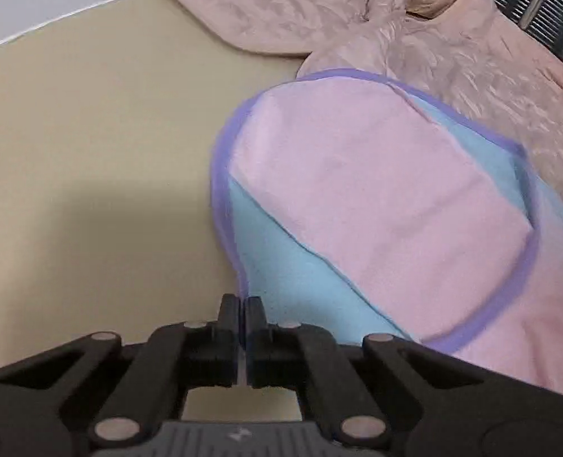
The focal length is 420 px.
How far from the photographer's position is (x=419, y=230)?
24.1 centimetres

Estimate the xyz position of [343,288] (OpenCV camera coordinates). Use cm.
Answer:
(3.0, 2.9, 20.4)

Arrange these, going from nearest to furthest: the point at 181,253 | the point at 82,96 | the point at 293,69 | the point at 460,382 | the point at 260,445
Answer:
the point at 260,445 → the point at 460,382 → the point at 181,253 → the point at 82,96 → the point at 293,69

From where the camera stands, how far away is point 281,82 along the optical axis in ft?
0.992

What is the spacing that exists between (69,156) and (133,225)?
56mm

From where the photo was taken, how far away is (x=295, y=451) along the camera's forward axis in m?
0.057

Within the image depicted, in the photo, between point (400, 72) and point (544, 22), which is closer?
point (400, 72)

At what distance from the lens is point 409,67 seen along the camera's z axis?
1.250 feet

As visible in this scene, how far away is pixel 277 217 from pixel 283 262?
27mm

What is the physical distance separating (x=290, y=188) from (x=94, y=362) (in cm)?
16.8

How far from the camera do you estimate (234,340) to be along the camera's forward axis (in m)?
0.107

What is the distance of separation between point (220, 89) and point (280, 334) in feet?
0.691

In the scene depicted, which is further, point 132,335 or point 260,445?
point 132,335

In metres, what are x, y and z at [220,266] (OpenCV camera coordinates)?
(-0.028, 0.017, 0.193)

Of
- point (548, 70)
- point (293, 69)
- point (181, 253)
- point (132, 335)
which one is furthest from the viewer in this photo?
point (548, 70)

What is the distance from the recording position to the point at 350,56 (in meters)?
0.330

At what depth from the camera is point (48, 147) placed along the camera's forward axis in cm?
19.8

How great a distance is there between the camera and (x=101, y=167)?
0.203 meters

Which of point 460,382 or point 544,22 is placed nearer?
point 460,382

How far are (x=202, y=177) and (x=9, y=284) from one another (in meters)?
0.114

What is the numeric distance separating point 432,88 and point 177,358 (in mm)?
364

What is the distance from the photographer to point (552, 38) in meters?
0.668

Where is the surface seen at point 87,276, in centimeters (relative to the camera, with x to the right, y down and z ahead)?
(-8.2, 2.1, 16.6)
